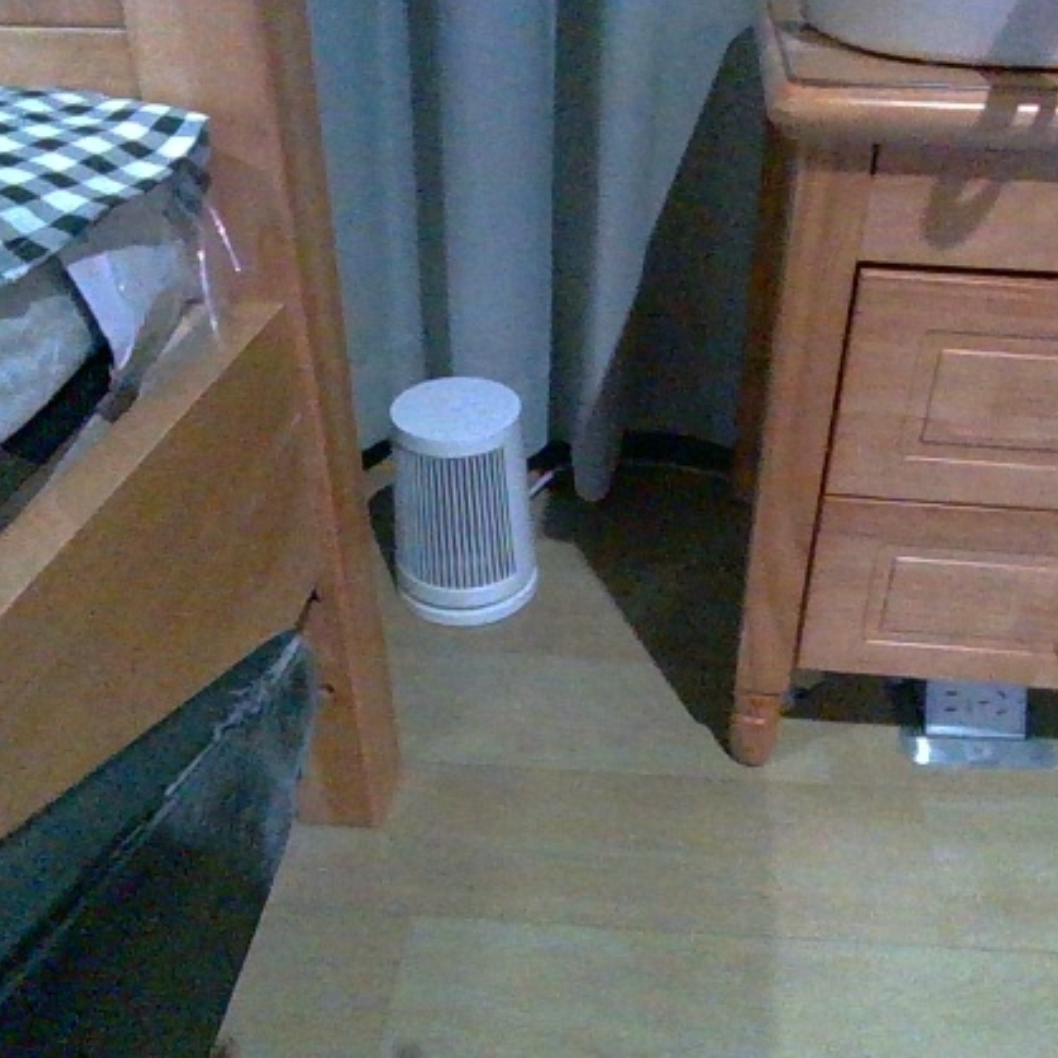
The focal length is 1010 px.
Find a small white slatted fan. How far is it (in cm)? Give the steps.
Location: (464, 537)
Edges: (450, 378), (470, 622)
Size in pixels = √((470 − 450)² + (622 − 378)²) = 245 px
Physical size ≈ 22.3 cm
Depth = focal length × physical size / size in pixels = 1010 × 22.3 / 245 = 91.9 cm
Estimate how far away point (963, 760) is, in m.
0.79
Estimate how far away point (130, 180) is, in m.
0.39
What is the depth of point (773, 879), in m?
0.70
